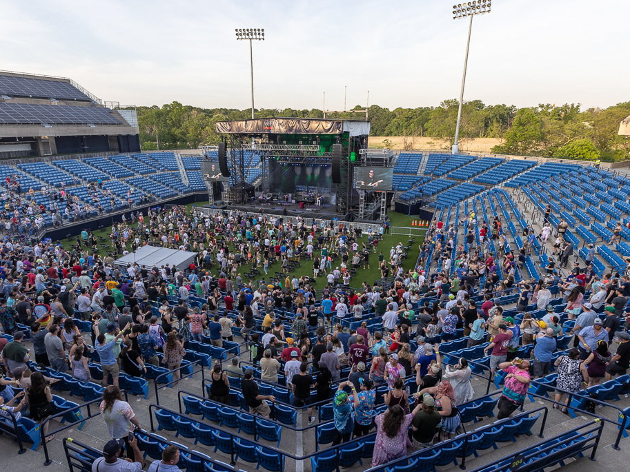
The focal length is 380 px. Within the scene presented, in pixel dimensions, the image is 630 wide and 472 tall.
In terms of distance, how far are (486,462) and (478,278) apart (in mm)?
9607

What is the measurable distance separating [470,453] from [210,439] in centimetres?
382

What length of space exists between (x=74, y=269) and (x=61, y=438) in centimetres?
983

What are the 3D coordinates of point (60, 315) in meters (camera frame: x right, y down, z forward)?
(-6.54, 2.05, 9.26)

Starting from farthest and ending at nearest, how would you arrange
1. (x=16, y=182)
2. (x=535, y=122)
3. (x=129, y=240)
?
(x=535, y=122) → (x=16, y=182) → (x=129, y=240)

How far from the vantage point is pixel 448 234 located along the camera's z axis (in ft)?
72.2

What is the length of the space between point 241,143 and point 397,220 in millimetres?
14275

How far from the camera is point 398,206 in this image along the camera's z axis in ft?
112

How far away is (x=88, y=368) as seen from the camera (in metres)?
6.94

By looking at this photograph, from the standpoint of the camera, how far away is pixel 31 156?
36.4 m

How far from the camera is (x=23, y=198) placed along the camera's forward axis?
27.5 metres

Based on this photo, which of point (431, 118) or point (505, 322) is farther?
point (431, 118)

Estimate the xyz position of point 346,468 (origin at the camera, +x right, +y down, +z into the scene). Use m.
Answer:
(0.46, 3.43, 5.51)

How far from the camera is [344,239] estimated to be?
22377 millimetres

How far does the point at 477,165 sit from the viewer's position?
123 ft

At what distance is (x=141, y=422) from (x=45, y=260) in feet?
42.4

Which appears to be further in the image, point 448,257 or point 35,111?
point 35,111

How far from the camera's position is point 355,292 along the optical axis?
1502 centimetres

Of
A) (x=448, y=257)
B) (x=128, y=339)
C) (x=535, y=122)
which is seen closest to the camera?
(x=128, y=339)

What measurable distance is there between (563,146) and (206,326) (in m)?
53.7

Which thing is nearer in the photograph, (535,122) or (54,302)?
(54,302)

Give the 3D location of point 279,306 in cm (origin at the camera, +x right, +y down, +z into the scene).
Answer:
(-122, 242, 1280)

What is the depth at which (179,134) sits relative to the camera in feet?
208
